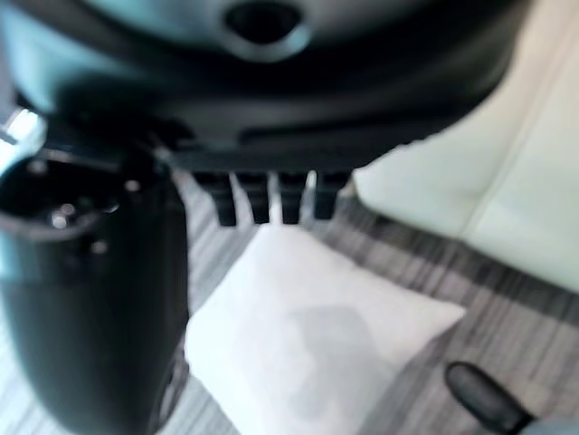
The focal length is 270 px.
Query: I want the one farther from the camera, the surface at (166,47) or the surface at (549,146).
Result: surface at (549,146)
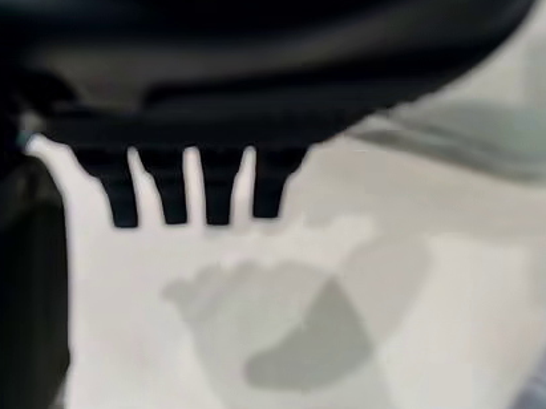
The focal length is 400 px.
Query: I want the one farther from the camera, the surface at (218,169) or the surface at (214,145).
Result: surface at (218,169)
